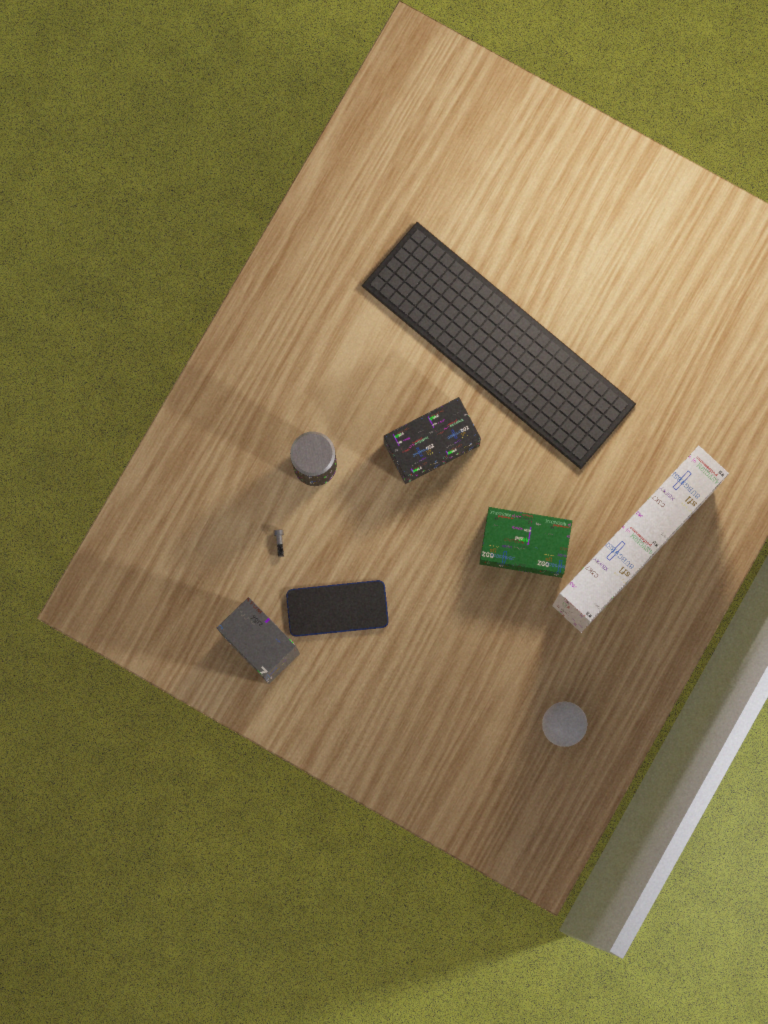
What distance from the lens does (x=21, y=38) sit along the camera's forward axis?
521.1 centimetres

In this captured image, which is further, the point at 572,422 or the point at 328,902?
the point at 328,902

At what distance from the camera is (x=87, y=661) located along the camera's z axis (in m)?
5.067

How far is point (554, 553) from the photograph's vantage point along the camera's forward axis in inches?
164.46

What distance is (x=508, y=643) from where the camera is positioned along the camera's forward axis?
13.859ft

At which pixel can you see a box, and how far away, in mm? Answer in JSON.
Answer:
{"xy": [432, 440], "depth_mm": 4183}

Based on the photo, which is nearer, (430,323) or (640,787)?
(430,323)

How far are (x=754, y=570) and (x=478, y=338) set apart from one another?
3.403ft

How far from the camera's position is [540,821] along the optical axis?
419.1 cm

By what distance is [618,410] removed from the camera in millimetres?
4253

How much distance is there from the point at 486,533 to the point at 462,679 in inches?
8.82

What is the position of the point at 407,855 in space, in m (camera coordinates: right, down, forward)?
(0.042, 0.611, 5.021)

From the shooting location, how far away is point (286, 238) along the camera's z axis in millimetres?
4303

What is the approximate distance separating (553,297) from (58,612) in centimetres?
88.7

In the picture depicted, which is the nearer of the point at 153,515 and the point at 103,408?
the point at 153,515

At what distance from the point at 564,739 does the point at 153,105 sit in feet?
5.429

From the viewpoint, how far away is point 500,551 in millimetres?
4178

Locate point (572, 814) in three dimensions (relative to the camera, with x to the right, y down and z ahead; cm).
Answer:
(28.0, 44.9, 419.2)
